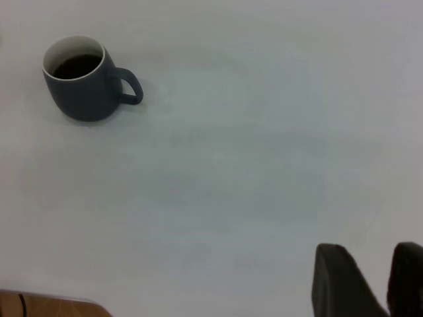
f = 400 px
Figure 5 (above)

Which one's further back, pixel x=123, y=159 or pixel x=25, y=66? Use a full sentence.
Depth comparison of pixel x=123, y=159 and pixel x=25, y=66: the farther is pixel x=25, y=66.
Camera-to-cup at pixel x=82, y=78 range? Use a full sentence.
Looking through the camera, the cup at pixel x=82, y=78 is about 50.6 cm away.
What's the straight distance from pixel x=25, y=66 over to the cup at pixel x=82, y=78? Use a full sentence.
Going straight from pixel x=25, y=66 to the cup at pixel x=82, y=78 covers 19.6 cm.
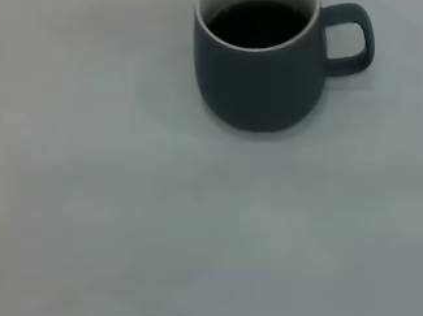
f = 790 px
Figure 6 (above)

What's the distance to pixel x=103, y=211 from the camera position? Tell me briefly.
The range from the camera to pixel x=103, y=211 is 56.2 cm.
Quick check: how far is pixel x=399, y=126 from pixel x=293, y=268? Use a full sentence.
Pixel x=293, y=268 lies at a distance from pixel x=399, y=126 of about 14.3 cm.
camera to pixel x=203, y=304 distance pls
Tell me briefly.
Measured from the camera, pixel x=203, y=304 is 51.6 cm away.
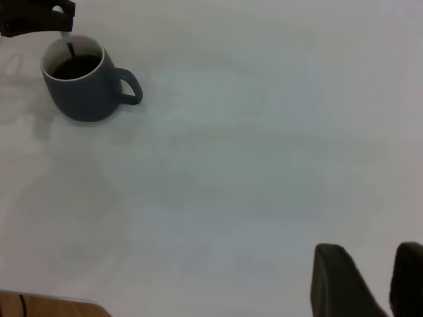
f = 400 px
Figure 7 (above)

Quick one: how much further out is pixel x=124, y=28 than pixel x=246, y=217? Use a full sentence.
The offset in depth of pixel x=124, y=28 relative to pixel x=246, y=217 is 17.2 cm.
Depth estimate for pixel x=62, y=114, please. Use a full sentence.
From where the picture was taken, pixel x=62, y=114 is about 59.7 cm away.
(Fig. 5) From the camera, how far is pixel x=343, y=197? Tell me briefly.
The range from the camera to pixel x=343, y=197 is 52.4 cm.
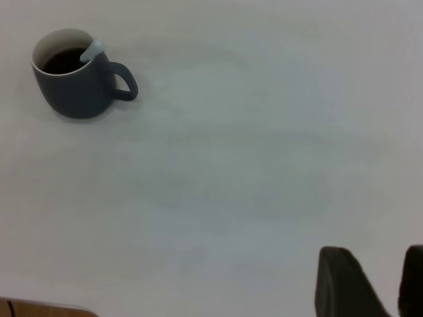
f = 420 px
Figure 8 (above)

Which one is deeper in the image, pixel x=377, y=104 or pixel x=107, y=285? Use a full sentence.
Depth comparison of pixel x=107, y=285 and pixel x=377, y=104: the farther is pixel x=377, y=104.
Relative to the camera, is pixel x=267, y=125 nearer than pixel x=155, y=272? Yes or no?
no
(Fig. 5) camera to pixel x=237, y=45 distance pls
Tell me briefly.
Along the camera's viewing axis, pixel x=237, y=45 is 66.1 cm out.
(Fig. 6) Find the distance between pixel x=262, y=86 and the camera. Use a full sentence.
The estimated depth of pixel x=262, y=86 from the camera is 54.7 cm.
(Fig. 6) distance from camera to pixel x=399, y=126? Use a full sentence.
By my estimate, pixel x=399, y=126 is 58.7 cm from the camera.
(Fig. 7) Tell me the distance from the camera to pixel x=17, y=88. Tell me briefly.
The distance from the camera to pixel x=17, y=88 is 62.2 cm.
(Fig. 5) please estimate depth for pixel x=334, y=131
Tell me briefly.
Pixel x=334, y=131 has a depth from the camera of 57.4 cm.
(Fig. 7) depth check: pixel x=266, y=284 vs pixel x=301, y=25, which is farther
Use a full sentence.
In terms of distance to the camera, between pixel x=266, y=284 and pixel x=301, y=25 the larger belongs to pixel x=301, y=25.
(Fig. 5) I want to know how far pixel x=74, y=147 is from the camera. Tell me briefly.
The camera sees pixel x=74, y=147 at a depth of 56.8 cm.
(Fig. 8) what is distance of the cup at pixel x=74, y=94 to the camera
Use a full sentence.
The cup at pixel x=74, y=94 is at a depth of 53.4 cm.
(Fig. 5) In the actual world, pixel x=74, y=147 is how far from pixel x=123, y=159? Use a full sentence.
The real-world distance between pixel x=74, y=147 and pixel x=123, y=159 is approximately 7.2 cm.
